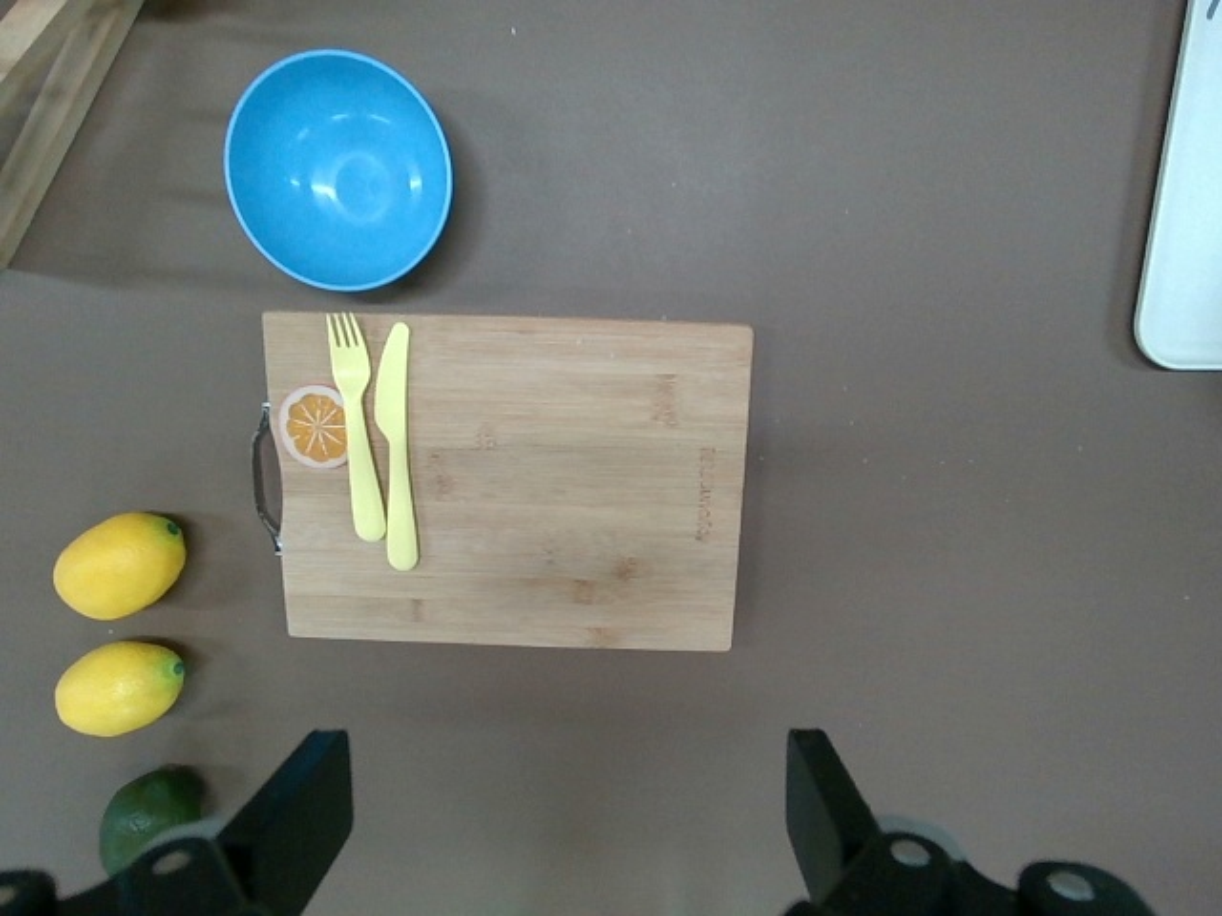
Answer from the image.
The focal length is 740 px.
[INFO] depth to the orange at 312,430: 0.505 m.
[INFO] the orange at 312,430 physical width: 0.046 m.
